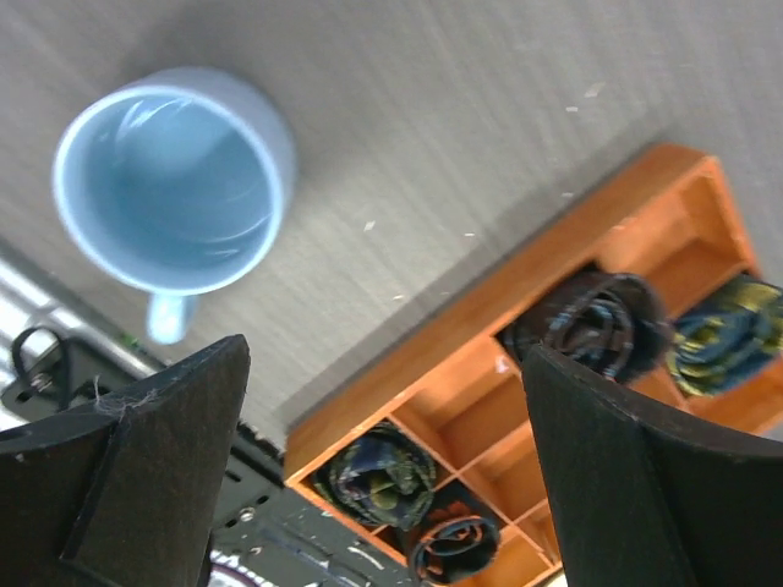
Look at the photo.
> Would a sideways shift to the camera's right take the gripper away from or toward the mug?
away from
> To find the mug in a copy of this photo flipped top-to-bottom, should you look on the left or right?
left
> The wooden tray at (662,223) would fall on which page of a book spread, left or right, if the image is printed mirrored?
left
